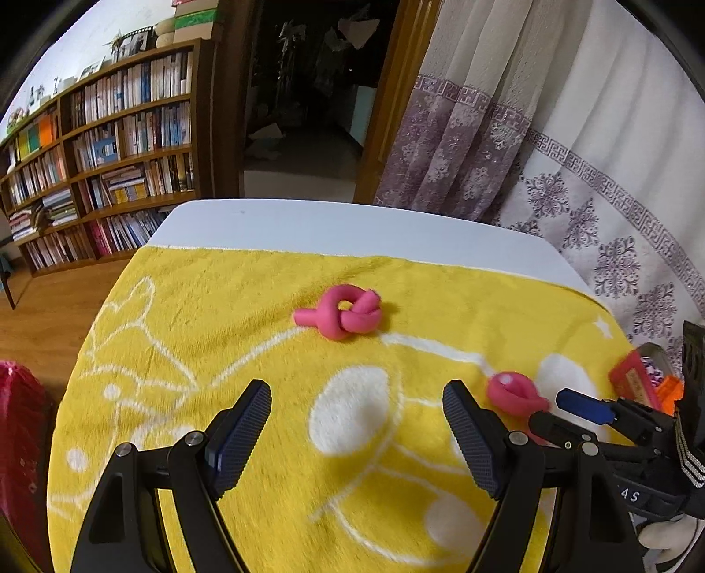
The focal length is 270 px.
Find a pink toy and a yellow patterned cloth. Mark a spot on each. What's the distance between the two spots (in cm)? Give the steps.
Pink toy: pixel (334, 323), depth: about 20.7 cm
Yellow patterned cloth: pixel (356, 478), depth: about 14.7 cm
Gap in the image plane: about 9.7 cm
Depth gap = 20.7 - 14.7 = 6.0 cm
Distance = sqrt(gap in the image plane^2 + depth gap^2) = sqrt(9.7^2 + 6.0^2) = 11.4 cm
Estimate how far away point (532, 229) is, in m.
0.605
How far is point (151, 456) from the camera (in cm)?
6.1
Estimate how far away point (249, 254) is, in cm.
28.1
